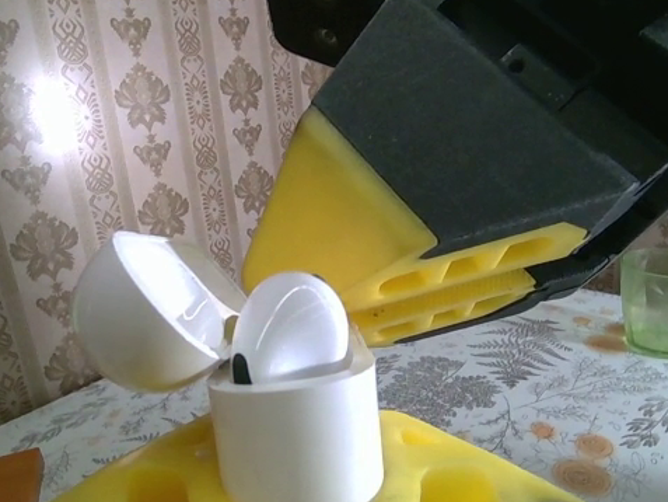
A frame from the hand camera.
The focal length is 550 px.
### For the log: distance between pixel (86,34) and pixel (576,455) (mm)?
597 millimetres.

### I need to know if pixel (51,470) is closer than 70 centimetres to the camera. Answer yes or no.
Yes.

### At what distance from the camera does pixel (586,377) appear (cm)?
53.0 centimetres.

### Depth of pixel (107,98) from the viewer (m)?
0.572 metres.

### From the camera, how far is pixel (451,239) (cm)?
8.6 centimetres.

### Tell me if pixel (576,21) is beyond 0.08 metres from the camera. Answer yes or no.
Yes.

